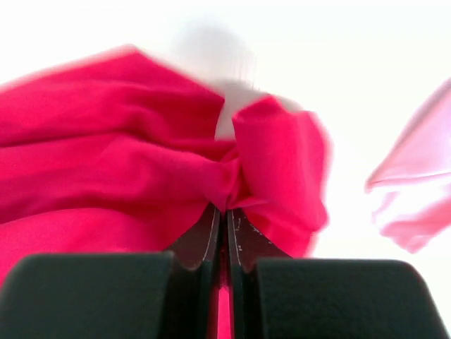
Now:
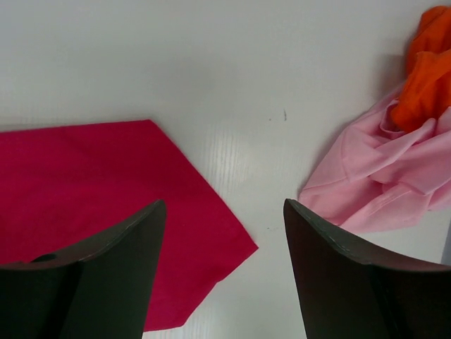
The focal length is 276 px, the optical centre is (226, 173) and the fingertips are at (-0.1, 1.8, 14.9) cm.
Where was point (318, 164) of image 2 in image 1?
[407, 142]
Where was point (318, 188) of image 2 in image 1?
[403, 181]
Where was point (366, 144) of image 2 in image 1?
out of view
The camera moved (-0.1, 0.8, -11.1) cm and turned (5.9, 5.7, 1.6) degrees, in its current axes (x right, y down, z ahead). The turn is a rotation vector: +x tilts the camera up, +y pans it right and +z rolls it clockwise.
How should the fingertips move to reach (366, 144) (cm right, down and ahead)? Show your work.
Match in image 1: out of view, so can't triangulate
Depth: about 32.0 cm
Right of the camera: about 16.4 cm
Down from the camera: about -3.4 cm
Offset = (right, down, depth) - fingertips = (16.4, -3.4, 32.0) - (-0.1, 1.8, 14.9) = (16.5, -5.2, 17.1) cm
Between the fingers? no
